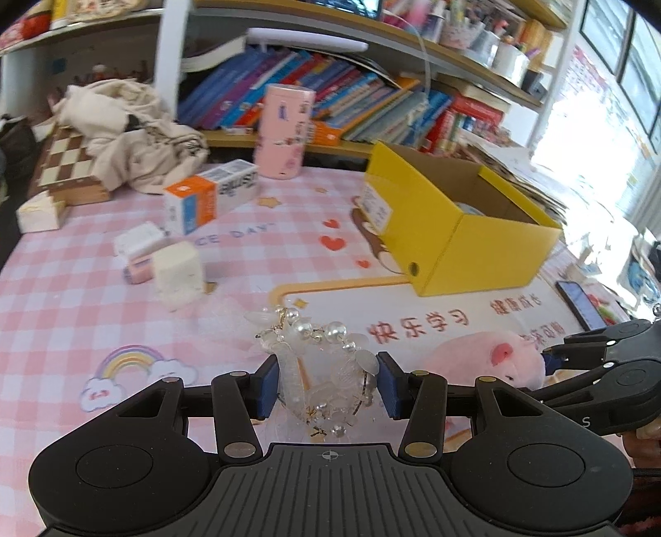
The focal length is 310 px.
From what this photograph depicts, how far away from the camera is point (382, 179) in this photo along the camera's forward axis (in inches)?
16.54

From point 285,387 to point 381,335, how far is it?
0.606 ft

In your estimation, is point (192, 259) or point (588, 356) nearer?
point (588, 356)

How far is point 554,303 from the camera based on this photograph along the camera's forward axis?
17.38 inches

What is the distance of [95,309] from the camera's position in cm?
23.7

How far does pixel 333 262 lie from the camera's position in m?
0.373

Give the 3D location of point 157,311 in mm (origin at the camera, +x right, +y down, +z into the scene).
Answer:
(-165, 25, 258)

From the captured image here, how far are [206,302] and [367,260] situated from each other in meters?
0.204

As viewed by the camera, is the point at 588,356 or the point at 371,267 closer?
the point at 588,356

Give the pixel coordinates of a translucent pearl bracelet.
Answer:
(322,364)

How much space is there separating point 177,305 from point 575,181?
2.071m

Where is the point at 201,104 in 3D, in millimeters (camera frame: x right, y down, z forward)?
(-263, -365, 505)

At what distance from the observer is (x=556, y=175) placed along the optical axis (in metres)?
1.228

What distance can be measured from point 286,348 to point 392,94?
0.683 metres

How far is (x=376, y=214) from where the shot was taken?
17.56 inches

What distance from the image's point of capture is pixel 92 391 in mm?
182

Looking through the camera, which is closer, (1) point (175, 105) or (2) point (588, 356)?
(2) point (588, 356)

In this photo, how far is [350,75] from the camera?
1.825ft
